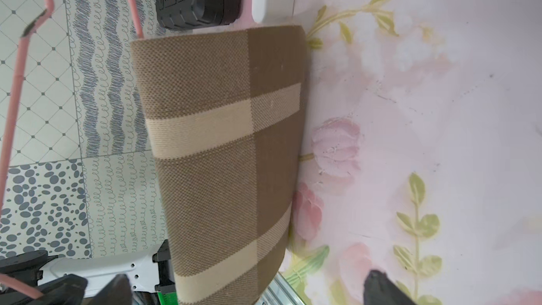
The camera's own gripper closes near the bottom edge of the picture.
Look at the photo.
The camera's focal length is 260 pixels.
[request] Sideways, where's the black case at pixel x=195, y=2 compared to the fingertips, in centimetres? No need to be exact.
[reply] The horizontal offset in the image from the tool tip to the black case at pixel x=195, y=2 is 8 centimetres left.
[request] Along the tool's pointing axis, how far past the tip is the black case at pixel x=195, y=2, in centimetres? No need to be exact.
[reply] The forward distance from the fingertips along the gripper's axis to the black case at pixel x=195, y=2 is 39 centimetres.
[request] Gripper frame: the black case at pixel x=195, y=2's up/down offset from the tool axis, in centimetres? No need to be exact.
[reply] The gripper's vertical error to the black case at pixel x=195, y=2, expressed in its own frame, is 8 centimetres up.
